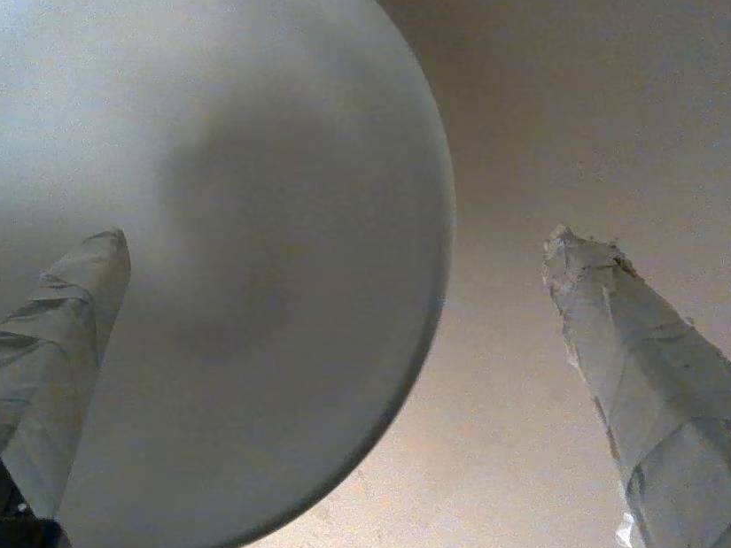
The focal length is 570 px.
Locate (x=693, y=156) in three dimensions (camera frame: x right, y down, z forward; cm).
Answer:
(7.7, -2.8, 14.4)

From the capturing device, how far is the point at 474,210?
0.148 meters

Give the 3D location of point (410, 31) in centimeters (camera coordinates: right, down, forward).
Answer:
(1.1, -6.4, 15.2)

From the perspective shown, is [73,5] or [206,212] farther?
[206,212]

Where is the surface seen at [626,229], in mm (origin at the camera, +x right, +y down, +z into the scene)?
(62, -11, 145)

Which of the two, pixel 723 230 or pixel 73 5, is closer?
pixel 73 5

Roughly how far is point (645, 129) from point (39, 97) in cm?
14.2

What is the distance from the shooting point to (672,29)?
147 millimetres

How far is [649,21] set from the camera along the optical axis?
14.7 centimetres

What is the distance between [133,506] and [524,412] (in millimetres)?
92

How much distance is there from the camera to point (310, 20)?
0.354ft

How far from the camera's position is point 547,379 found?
0.471 ft

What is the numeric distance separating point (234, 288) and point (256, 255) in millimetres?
10

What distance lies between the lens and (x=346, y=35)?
0.105 m

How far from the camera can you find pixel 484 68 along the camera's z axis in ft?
0.491

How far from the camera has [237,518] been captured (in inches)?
3.86

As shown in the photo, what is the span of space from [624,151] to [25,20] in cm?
13.9

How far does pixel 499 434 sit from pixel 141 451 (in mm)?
85

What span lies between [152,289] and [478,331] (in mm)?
83

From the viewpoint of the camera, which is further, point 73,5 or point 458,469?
point 458,469

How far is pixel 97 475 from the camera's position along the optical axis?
0.109 meters
